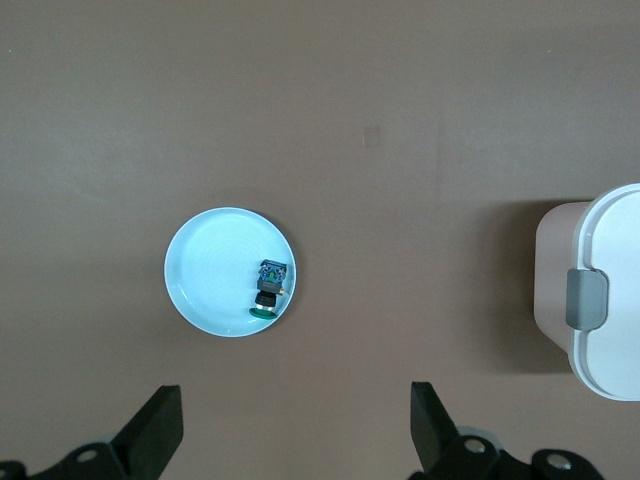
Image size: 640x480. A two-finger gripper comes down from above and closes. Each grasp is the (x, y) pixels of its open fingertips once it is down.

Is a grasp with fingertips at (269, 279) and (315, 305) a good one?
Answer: No

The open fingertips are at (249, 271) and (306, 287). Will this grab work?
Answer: Yes

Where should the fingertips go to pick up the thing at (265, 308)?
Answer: [[254, 263], [296, 302]]

